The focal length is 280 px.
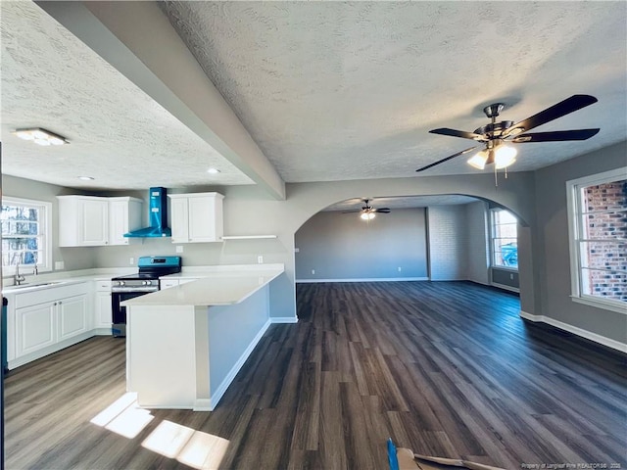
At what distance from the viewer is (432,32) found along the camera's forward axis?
1430 millimetres

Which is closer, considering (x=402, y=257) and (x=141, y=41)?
(x=141, y=41)

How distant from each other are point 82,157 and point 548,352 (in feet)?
18.7

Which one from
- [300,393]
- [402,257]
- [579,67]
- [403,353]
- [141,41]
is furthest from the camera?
[402,257]

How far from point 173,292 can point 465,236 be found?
849 cm

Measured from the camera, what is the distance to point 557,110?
1.73 metres

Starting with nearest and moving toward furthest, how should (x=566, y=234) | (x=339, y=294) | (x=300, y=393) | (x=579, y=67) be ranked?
1. (x=579, y=67)
2. (x=300, y=393)
3. (x=566, y=234)
4. (x=339, y=294)

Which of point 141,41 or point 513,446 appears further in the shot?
point 513,446

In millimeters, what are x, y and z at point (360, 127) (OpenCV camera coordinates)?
(436, -1005, 2604)

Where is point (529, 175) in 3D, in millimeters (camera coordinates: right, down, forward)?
(3519, -966, 4527)

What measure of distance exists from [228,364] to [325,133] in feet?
8.13

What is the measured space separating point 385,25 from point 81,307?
501 cm

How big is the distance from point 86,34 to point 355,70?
133cm

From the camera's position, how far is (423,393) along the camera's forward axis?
2479mm

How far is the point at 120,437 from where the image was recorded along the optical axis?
203 cm

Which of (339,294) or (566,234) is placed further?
(339,294)

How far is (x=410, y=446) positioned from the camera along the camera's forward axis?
1854mm

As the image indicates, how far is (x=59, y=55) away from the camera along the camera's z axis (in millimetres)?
1425

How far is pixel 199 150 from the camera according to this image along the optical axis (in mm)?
2871

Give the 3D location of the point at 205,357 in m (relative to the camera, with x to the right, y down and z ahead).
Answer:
(-0.90, 1.03, 2.32)

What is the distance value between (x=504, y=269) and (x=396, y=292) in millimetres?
2762

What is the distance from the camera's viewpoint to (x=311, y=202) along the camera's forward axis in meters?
4.77

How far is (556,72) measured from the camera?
1807mm
